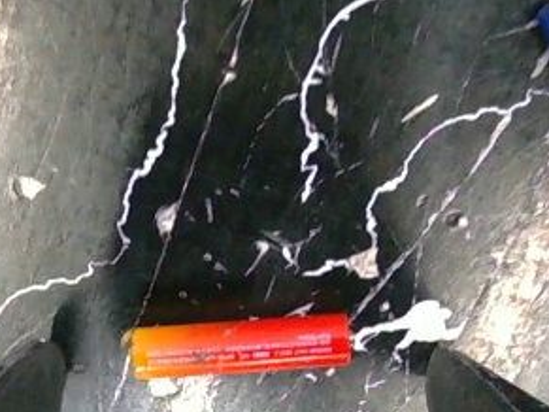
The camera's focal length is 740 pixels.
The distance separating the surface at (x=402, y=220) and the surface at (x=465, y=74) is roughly 2.9 cm.
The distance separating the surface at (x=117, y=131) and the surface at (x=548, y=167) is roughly 8.1 cm.
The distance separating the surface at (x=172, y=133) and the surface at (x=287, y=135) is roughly 2.1 cm.
